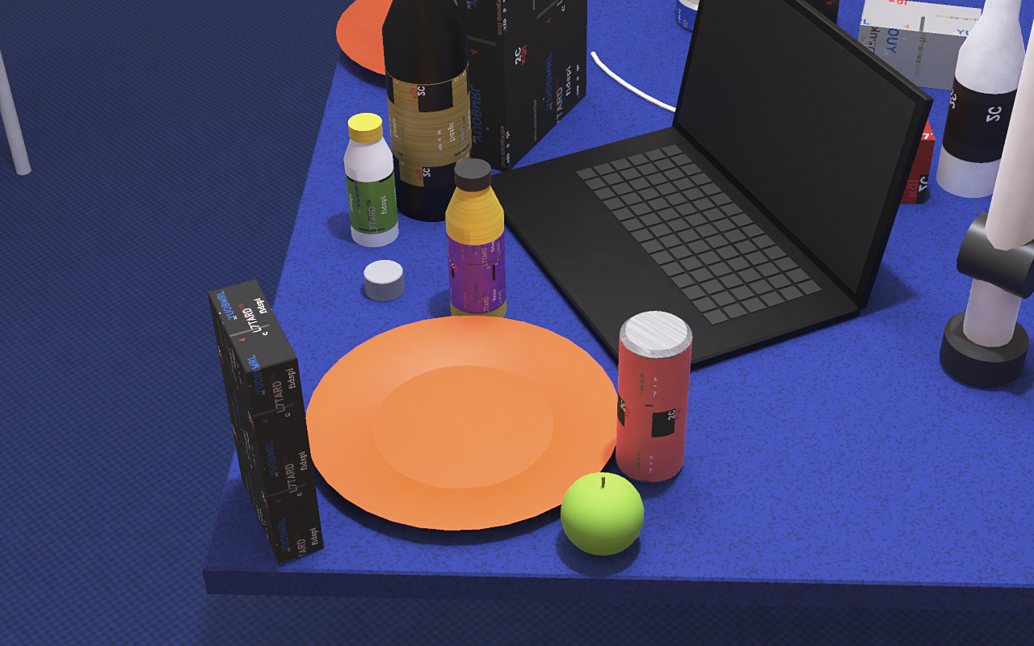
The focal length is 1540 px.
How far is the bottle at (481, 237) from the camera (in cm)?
129.7
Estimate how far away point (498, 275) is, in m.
1.318
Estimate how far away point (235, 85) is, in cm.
327.6
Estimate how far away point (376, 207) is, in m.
1.409
